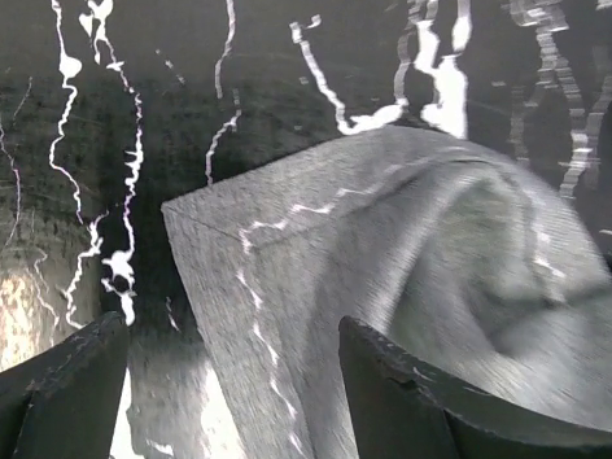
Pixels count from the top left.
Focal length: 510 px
how far from the cloth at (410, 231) are the gripper tips right now
Tell me briefly.
Answer:
The cloth lies roughly 3.3 inches from the fingertips.
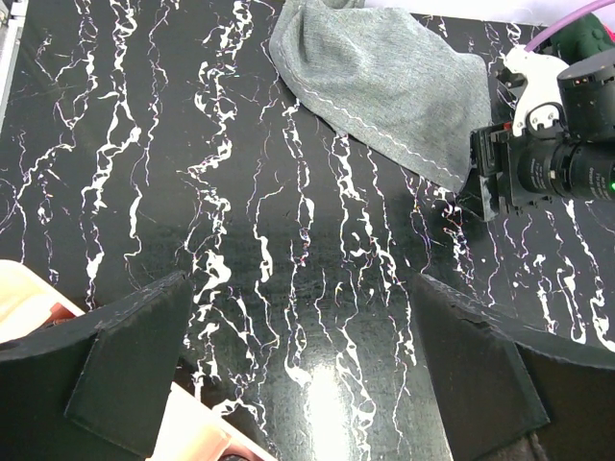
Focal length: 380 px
how far from the cloth at (382, 79) are the gripper tips right now
Tell me briefly.
Answer:
The cloth at (382, 79) lies roughly 15.3 inches from the fingertips.
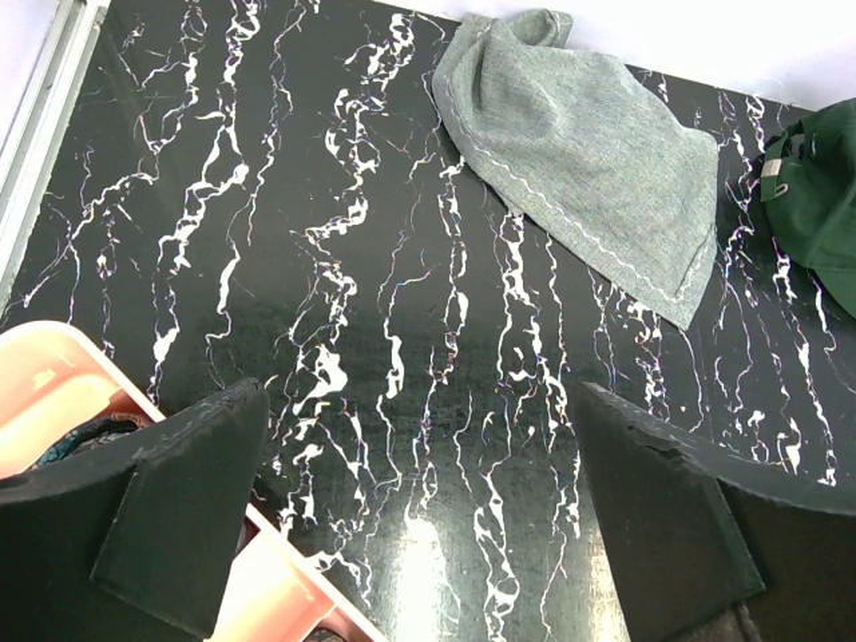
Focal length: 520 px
how far from the cloth at (581, 150) are the gripper tips right now
Tell me briefly.
Answer:
The cloth at (581, 150) lies roughly 15.8 inches from the fingertips.
